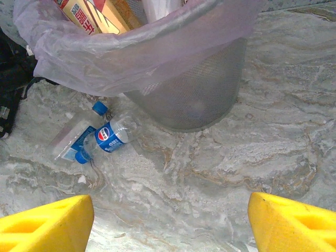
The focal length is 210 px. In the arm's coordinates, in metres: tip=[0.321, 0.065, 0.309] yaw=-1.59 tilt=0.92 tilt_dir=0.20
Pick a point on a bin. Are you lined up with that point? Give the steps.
Bin: pixel (199, 94)
Where the gripper would land if it went straight down: (218, 218)
Error right in the picture ≈ 0.003 m
Error up in the picture ≈ 0.153 m
Picture right, in the arm's axes = (cos(yaw), sin(yaw)) = (cos(-1.59), sin(-1.59)) = (-0.019, -1.000)
Picture up, in the arm's axes = (-sin(yaw), cos(yaw)) = (1.000, -0.019)
Move = error right × picture right + error up × picture up = 0.003 × (-0.019, -1.000) + 0.153 × (1.000, -0.019) = (0.153, -0.006) m
Target = tip + move = (0.321, 0.065) + (0.153, -0.006) = (0.474, 0.059) m
Distance to move = √(0.153² + (-0.006)²) = 0.153 m
Lined up (within 0.02 m)? 0.153 ≥ 0.02, so no
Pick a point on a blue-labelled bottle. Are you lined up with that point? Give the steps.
Blue-labelled bottle: pixel (110, 136)
Where the gripper would land if it went straight down: (218, 218)
Error right in the picture ≈ -0.186 m
Error up in the picture ≈ 0.149 m
Picture right, in the arm's axes = (cos(yaw), sin(yaw)) = (cos(-1.59), sin(-1.59)) = (-0.019, -1.000)
Picture up, in the arm's axes = (-sin(yaw), cos(yaw)) = (1.000, -0.019)
Move = error right × picture right + error up × picture up = -0.186 × (-0.019, -1.000) + 0.149 × (1.000, -0.019) = (0.153, 0.183) m
Target = tip + move = (0.321, 0.065) + (0.153, 0.183) = (0.474, 0.248) m
Distance to move = √(0.153² + 0.183²) = 0.239 m
Lined up (within 0.02 m)? 0.239 ≥ 0.02, so no
